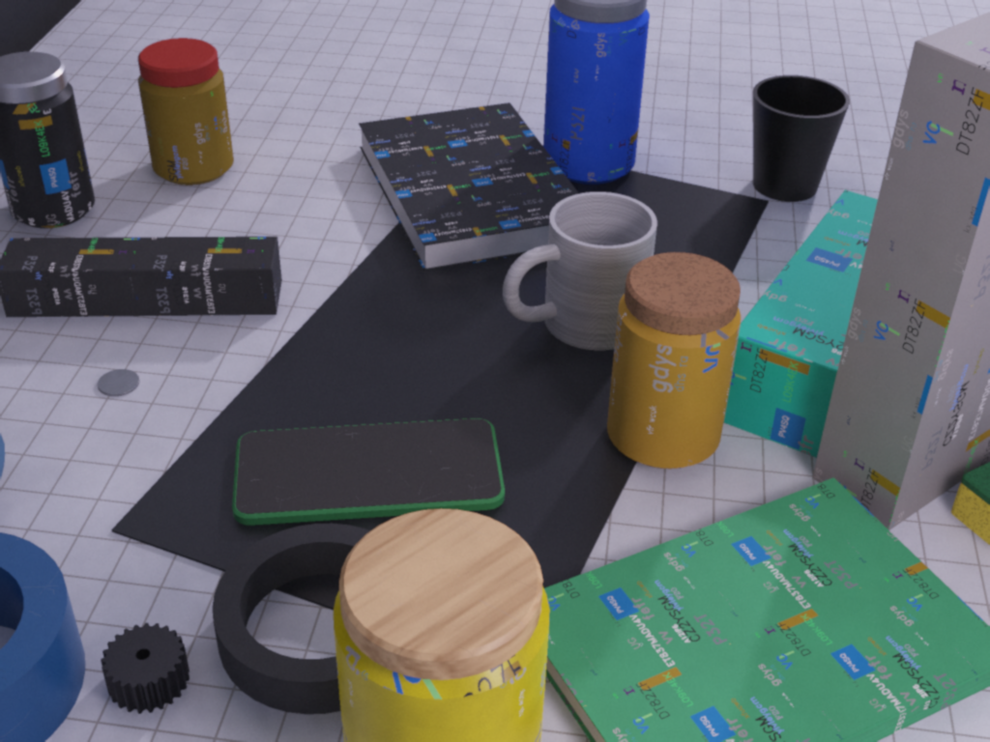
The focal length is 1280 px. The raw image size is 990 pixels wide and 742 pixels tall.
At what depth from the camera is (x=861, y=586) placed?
65.2 centimetres

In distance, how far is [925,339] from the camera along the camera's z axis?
2.080 feet

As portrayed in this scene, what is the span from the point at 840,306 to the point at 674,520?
16.9cm

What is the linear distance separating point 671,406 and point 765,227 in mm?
301

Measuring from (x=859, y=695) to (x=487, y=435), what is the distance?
0.846 feet

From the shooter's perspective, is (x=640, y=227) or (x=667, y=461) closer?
(x=667, y=461)

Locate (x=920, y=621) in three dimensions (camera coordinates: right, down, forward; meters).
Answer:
(0.211, 0.125, 0.635)

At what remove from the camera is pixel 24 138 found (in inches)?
34.84

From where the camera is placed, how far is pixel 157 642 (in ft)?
2.01

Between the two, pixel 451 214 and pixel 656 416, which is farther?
pixel 451 214

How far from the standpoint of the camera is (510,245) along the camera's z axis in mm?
912

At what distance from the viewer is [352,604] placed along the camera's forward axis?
49.5cm

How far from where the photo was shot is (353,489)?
2.335 ft

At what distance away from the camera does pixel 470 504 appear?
0.71 m

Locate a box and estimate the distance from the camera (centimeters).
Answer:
[140,276], 83.3 centimeters

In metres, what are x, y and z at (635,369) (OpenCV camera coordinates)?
(0.077, -0.001, 0.702)

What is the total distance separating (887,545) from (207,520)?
366 mm

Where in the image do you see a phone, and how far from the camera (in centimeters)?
(365, 470), 72.4 centimeters

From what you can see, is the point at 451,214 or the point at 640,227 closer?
the point at 640,227
